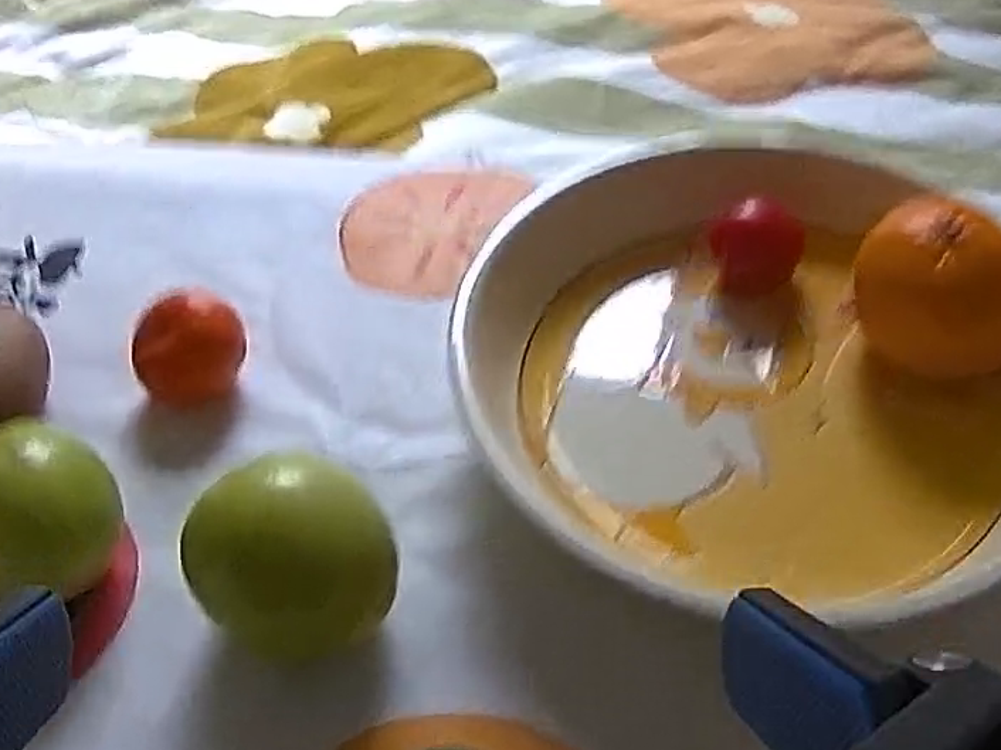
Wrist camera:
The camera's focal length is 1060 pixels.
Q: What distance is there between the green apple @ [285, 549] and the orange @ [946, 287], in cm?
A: approx. 20.2cm
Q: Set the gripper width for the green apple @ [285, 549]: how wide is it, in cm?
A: approx. 5.3cm
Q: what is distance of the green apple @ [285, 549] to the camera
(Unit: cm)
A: approx. 25.6cm
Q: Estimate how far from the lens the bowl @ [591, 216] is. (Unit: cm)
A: approx. 36.2cm
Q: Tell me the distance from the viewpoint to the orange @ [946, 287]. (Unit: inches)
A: approx. 11.1in
